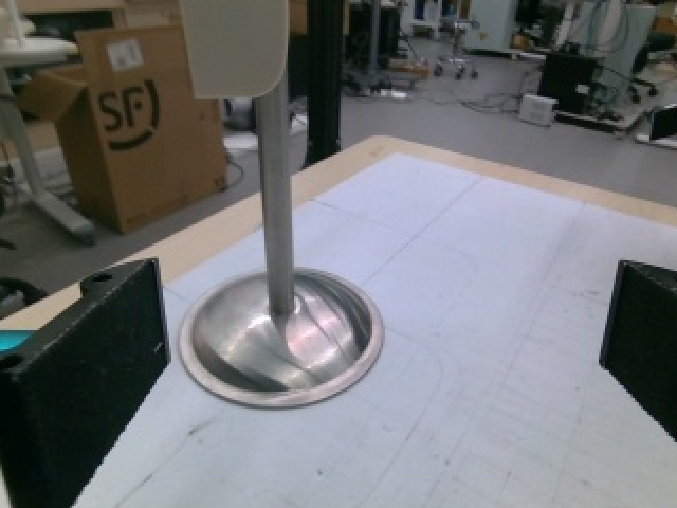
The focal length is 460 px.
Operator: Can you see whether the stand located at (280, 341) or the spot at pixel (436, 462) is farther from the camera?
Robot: the stand located at (280, 341)
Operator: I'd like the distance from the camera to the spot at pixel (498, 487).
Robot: 244 mm
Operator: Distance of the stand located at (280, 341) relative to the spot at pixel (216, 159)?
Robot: 1741 mm
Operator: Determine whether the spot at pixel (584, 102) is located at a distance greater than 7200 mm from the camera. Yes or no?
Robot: no
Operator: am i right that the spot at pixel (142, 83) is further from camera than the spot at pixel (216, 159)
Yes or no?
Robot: no
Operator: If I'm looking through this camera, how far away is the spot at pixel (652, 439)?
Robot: 273 mm
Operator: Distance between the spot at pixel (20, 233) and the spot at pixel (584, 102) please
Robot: 3160 mm
